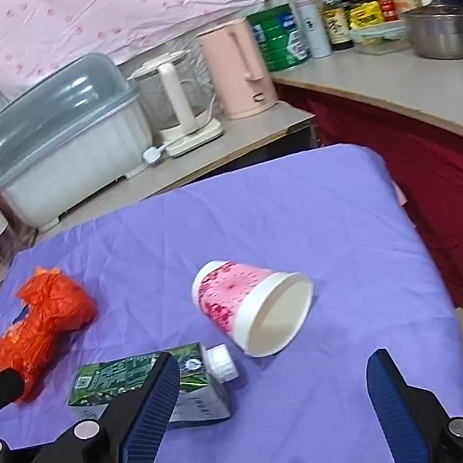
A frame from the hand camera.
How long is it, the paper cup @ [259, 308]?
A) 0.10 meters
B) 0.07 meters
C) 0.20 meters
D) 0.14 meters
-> A) 0.10 meters
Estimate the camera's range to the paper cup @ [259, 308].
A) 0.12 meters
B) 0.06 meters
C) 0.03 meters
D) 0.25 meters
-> D) 0.25 meters
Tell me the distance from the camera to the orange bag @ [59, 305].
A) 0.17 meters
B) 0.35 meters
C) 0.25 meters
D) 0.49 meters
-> B) 0.35 meters
